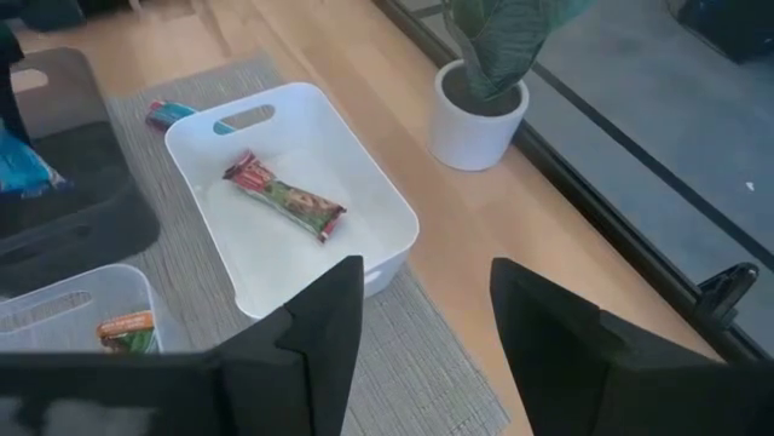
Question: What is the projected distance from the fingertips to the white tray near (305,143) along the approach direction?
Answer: 11.7 in

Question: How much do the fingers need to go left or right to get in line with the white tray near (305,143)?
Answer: left 3.7 in

